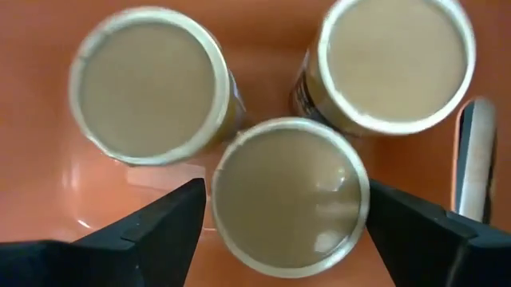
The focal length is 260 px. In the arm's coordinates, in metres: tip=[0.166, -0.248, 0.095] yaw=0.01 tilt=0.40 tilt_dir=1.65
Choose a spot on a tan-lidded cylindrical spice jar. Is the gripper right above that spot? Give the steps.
Tan-lidded cylindrical spice jar: pixel (289, 196)
Going straight down, the gripper lands at: (284, 188)
Offset right in the image ≈ 0.000 m
Offset up in the image ≈ -0.001 m
Image right, in the arm's axes = (cos(yaw), sin(yaw)) = (cos(0.01), sin(0.01)) = (1.000, 0.010)
Image up, in the arm's axes = (-sin(yaw), cos(yaw)) = (-0.010, 1.000)
Move = offset right × image right + offset up × image up = 0.000 × (1.000, 0.010) + (-0.001) × (-0.010, 1.000) = (0.000, -0.001) m
Goal = tip + move = (0.166, -0.248) + (0.000, -0.001) = (0.166, -0.249) m
Distance to move = √(0.000² + (-0.001)²) = 0.001 m
Lined up (within 0.02 m)? 0.001 < 0.02, so yes
